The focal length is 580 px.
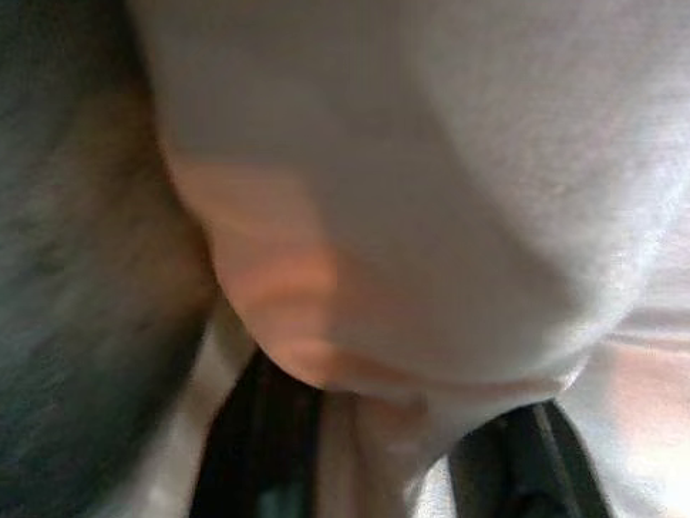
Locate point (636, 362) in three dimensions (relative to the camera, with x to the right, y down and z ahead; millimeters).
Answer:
(43, 15, 86)

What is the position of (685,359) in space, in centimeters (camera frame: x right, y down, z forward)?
(5.4, 1.6, 9.3)

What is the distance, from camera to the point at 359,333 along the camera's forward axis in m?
0.070

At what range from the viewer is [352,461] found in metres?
0.071

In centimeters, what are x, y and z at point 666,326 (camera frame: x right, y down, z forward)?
(4.4, 0.9, 7.9)

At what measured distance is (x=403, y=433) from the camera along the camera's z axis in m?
0.070

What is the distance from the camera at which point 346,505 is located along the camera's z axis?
2.86 inches

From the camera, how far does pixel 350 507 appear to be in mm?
72

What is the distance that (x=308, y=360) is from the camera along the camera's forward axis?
0.071 meters

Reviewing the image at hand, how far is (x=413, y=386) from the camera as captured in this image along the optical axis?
0.072 metres

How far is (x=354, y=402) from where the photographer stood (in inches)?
2.67

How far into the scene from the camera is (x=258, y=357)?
0.234 feet
